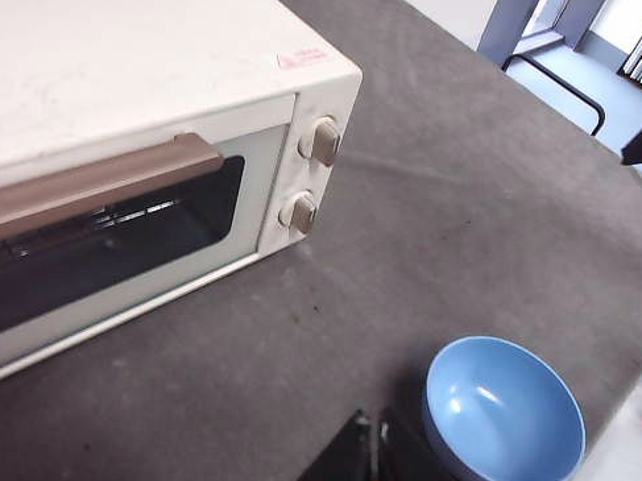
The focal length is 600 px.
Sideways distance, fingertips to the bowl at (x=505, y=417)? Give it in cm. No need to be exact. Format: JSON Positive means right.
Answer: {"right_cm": 11}
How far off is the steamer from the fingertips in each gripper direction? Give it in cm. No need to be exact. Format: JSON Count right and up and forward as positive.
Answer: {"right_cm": -14, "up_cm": 6, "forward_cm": 24}
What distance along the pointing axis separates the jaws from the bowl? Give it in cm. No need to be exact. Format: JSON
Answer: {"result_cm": 33}
